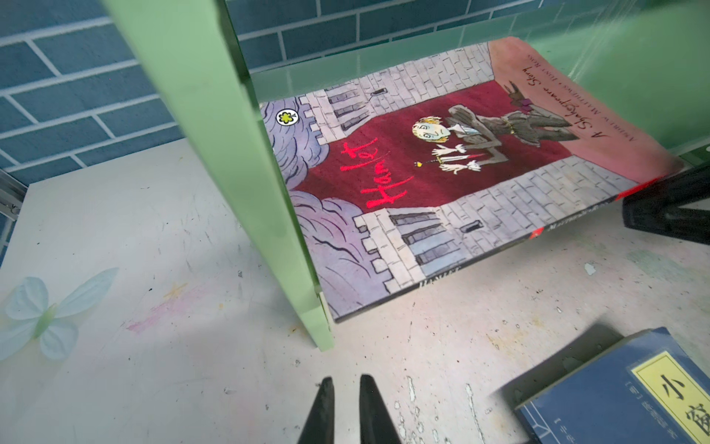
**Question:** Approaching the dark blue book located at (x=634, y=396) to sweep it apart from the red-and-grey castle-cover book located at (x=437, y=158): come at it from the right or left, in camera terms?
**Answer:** left

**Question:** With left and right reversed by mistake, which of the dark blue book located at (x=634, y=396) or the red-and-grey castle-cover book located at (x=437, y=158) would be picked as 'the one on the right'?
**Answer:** the red-and-grey castle-cover book

